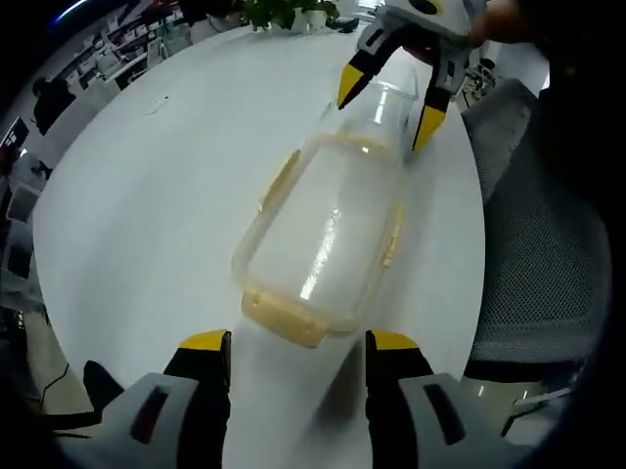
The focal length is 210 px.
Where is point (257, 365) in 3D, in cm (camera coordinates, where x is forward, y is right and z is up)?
(12.8, -3.7, -9.6)

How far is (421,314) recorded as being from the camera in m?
0.141

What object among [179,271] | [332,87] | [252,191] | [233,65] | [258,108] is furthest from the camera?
[233,65]

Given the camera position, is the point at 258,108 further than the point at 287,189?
Yes

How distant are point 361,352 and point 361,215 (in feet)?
0.369

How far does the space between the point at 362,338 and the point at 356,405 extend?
5.7 centimetres

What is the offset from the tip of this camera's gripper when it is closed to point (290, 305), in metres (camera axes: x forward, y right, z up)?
(0.022, -0.011, 0.000)

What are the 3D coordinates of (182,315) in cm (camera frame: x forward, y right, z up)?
(14.1, -10.5, -6.6)

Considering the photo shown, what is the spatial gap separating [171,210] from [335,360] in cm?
20.5

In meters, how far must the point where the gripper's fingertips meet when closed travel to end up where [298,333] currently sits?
0.022

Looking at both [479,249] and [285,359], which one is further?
[479,249]

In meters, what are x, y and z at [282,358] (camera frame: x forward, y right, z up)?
(0.131, -0.019, -0.089)

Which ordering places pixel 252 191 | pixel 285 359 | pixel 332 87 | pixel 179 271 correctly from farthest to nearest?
pixel 332 87
pixel 252 191
pixel 179 271
pixel 285 359

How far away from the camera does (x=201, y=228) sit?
0.172 metres

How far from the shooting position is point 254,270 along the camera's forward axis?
15.7 cm

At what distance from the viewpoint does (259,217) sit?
0.575ft

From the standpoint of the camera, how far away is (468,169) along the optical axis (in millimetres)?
208

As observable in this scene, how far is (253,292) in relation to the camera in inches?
5.85

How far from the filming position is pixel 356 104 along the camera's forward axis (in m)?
0.251

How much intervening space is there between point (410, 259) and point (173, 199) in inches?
9.38

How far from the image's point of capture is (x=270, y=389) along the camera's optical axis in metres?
0.121

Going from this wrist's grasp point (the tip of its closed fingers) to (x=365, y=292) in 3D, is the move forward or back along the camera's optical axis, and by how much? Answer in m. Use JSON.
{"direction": "forward", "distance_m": 0.025}

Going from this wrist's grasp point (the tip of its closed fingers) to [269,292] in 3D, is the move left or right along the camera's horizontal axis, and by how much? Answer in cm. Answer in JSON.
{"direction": "left", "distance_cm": 2.7}

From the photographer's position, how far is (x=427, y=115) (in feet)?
0.451

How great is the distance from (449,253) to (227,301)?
19.9cm

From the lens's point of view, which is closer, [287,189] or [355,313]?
[355,313]

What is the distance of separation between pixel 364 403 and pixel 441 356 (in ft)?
0.246
